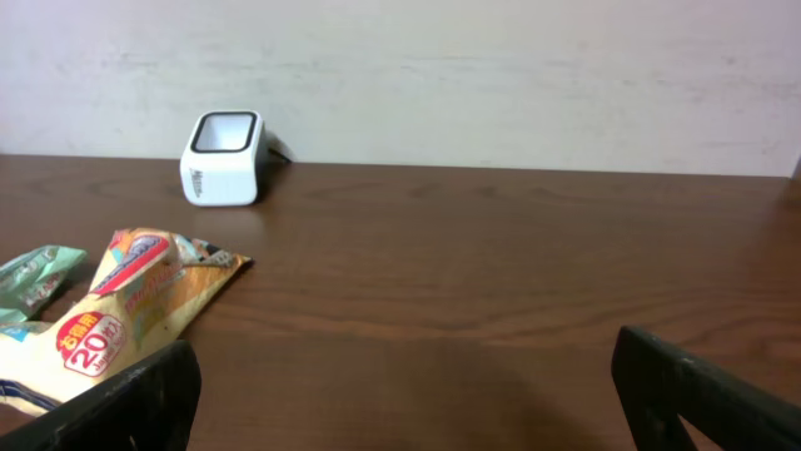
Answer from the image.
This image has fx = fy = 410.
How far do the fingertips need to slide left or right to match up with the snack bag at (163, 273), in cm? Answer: Left by 17.9 centimeters.
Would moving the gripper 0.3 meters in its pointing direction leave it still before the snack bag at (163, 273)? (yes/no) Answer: No.
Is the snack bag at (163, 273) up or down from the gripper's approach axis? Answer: Down.
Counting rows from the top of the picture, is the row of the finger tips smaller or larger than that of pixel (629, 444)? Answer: Smaller.
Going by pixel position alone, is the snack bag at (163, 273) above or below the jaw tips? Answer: Above.
